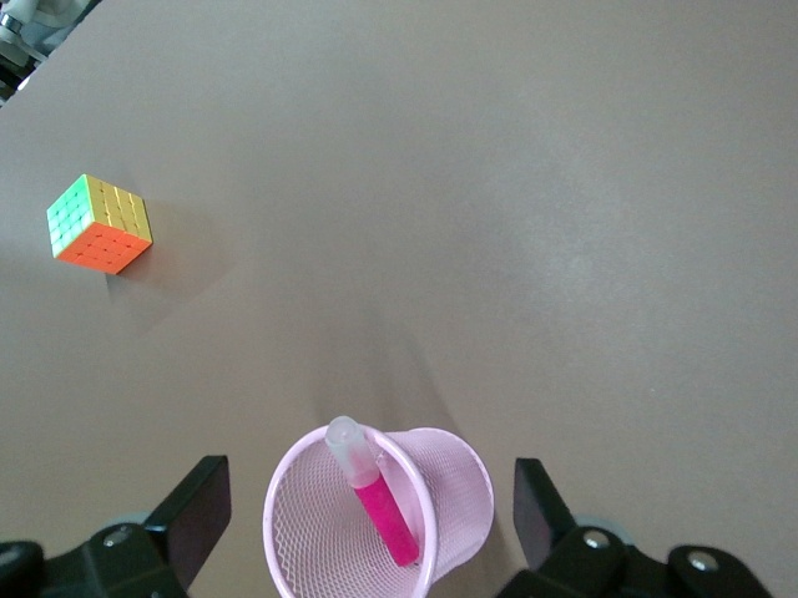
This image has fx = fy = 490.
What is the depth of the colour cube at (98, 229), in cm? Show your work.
Physical span ≈ 8.4 cm
Edge pixels: (82, 267), (117, 185)
Apparent span = √((117 - 82)² + (267 - 185)²) = 89 px
Depth = focal length · physical span / apparent span = 490 · 8.4 / 89 = 46.2 cm
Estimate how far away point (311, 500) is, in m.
0.256
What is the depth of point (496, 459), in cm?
28.1
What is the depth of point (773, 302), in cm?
23.7
